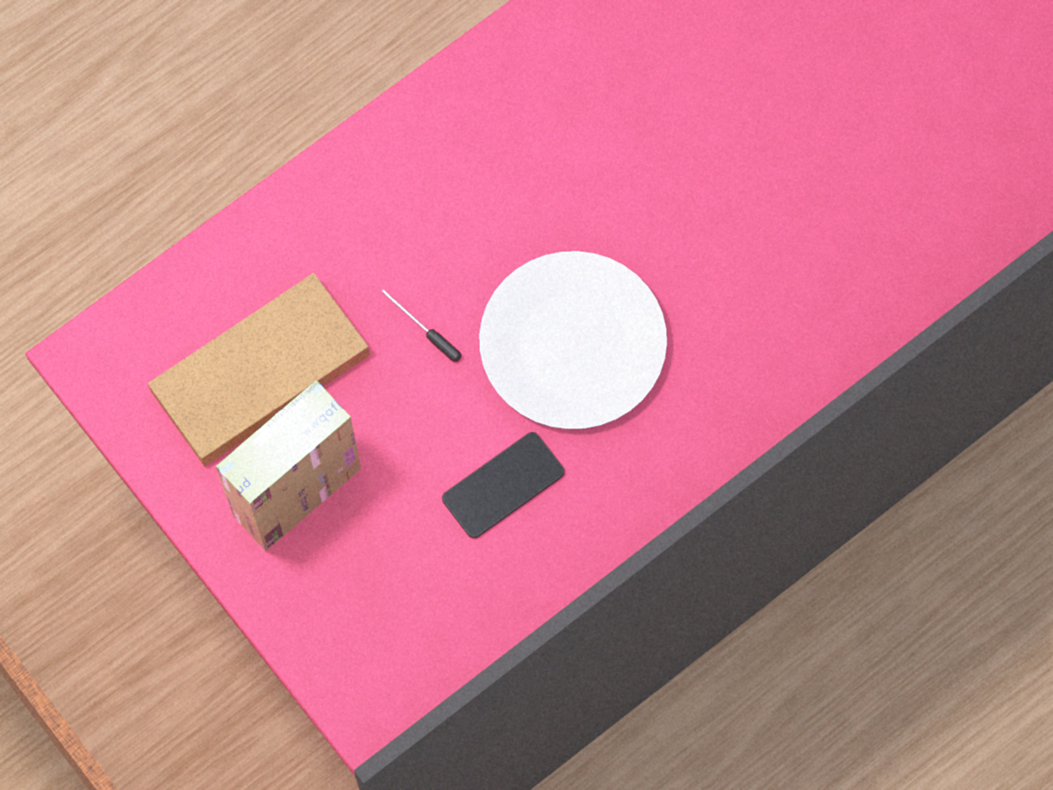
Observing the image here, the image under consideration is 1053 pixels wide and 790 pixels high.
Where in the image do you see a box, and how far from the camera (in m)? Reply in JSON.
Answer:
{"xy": [290, 465], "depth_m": 4.054}

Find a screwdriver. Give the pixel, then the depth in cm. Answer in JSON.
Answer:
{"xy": [433, 335], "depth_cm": 432.1}

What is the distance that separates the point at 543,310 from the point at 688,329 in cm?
18.9

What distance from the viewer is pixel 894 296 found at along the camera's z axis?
14.260 feet

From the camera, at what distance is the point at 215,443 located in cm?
425.7

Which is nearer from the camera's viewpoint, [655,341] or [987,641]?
[655,341]

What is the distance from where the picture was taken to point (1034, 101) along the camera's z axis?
442.7 centimetres

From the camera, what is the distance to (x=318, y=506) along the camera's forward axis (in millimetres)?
4267

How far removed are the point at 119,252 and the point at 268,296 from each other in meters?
0.781

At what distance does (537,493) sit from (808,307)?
431mm

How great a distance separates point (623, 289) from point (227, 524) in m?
0.592

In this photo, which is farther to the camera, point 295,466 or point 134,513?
point 134,513

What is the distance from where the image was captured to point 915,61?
175.08 inches

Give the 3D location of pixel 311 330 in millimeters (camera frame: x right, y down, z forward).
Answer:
(-276, -83, 4302)

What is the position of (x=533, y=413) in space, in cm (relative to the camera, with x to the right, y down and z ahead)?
(0.8, 2.4, 428.1)

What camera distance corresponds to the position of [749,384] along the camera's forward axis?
169.76 inches

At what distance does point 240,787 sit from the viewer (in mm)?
4827

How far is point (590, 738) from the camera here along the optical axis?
4814 millimetres

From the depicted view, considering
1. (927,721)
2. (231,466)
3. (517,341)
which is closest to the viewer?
(231,466)
